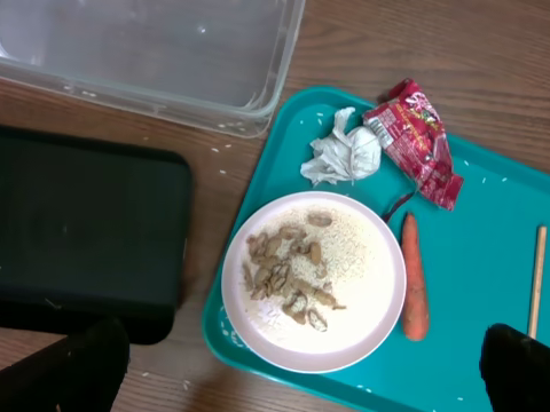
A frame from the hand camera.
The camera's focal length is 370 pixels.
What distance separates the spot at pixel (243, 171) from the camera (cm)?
39.1 centimetres
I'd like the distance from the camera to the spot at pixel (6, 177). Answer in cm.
39.6 centimetres
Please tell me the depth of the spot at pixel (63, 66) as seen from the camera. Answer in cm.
39.2 centimetres
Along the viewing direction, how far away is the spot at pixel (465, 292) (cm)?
38.7 centimetres
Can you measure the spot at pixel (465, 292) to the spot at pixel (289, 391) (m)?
0.220 metres
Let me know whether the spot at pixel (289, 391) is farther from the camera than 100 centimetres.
no
